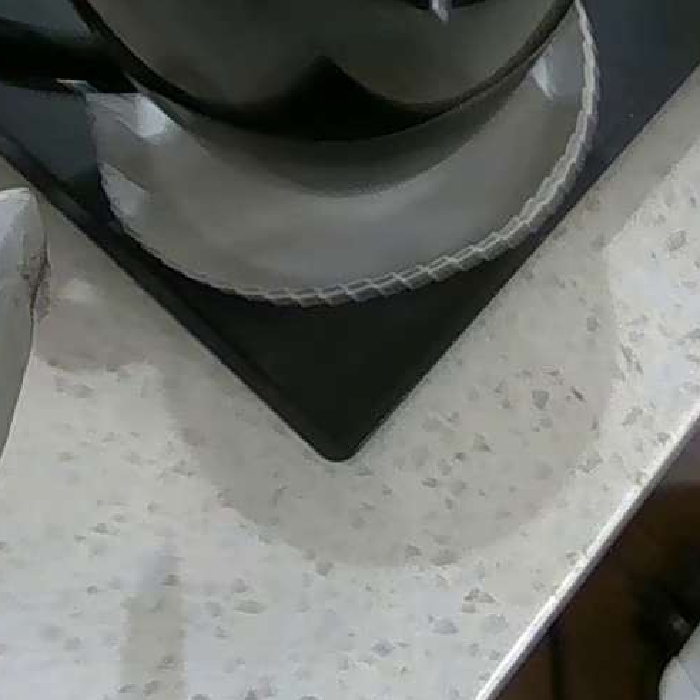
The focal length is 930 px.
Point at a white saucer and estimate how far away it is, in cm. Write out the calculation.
Location: (324, 227)
Edges: (119, 218), (594, 127)
Apparent size = √((594 - 119)² + (218 - 127)²) = 484 px
Actual size ≈ 9.9 cm
Distance = focal length × actual size / apparent size = 930 × 9.9 / 484 = 19.0 cm
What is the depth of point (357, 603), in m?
0.180
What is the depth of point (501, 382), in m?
0.189
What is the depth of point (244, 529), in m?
0.186
